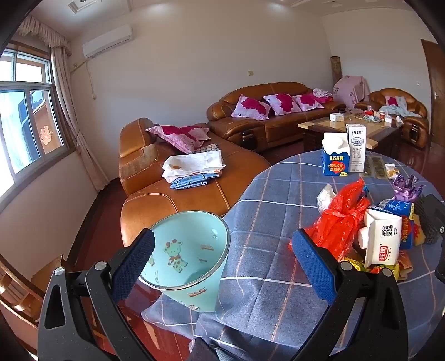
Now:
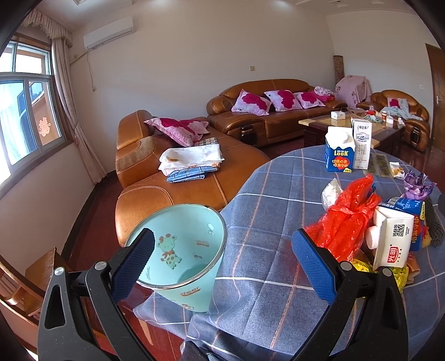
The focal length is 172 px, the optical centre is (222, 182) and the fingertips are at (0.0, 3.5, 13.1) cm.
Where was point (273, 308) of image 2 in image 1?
[273, 303]
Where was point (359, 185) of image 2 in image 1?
[350, 190]
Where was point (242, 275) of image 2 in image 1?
[245, 274]
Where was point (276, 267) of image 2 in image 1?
[275, 267]
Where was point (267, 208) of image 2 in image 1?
[266, 213]
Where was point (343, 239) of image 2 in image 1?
[334, 240]
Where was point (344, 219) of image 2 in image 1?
[336, 222]
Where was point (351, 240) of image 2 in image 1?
[342, 241]
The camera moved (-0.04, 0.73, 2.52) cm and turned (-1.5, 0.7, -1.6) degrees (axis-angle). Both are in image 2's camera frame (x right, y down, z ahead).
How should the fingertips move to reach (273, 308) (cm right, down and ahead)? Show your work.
In image 1: (273, 303)
Lens distortion: large, but it has little effect on this depth
Corrected for the turn = (273, 303) rotated by (1.5, -0.7, 1.6) degrees = (267, 297)
Disparity in y = 297 - 308 = -11 px
Pixels from centre = 297 - 182 = 115 px
Depth = (focal length · move down - pixels from centre · move ahead) / disparity = (172 · 0.73 - 115 · 2.52) / (-11) = (125.56 - 289.8) / (-11) = -164.24 / (-11) = 14.9 cm
Right of the camera ≈ 5.8 cm
Down from the camera ≈ 14.3 cm
From the fingertips = (right, down, depth) - fingertips = (5.8, 14.3, 14.9) - (0.0, 3.5, 13.1) = (5.8, 10.8, 1.8) cm
If I closed now, would that point be between the fingertips? no
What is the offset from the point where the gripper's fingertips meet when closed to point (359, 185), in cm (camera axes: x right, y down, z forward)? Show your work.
In image 1: (350, 190)
Lens distortion: too large to triangulate
Depth ≈ 18.3 cm
Right of the camera ≈ 18.9 cm
Down from the camera ≈ 0.5 cm
From the fingertips = (right, down, depth) - fingertips = (18.9, 0.5, 18.3) - (0.0, 3.5, 13.1) = (18.9, -3.0, 5.2) cm
If I closed now, would that point be between the fingertips? no
